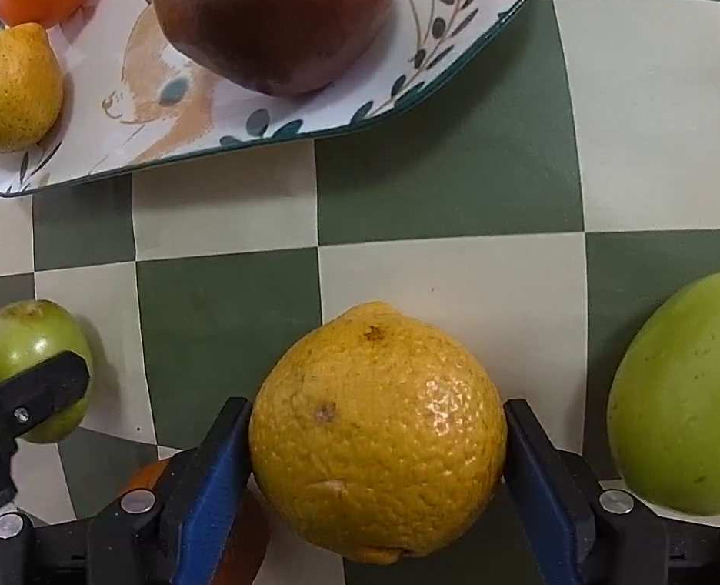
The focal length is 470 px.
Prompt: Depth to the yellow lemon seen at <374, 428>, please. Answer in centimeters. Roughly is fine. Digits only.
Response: 9

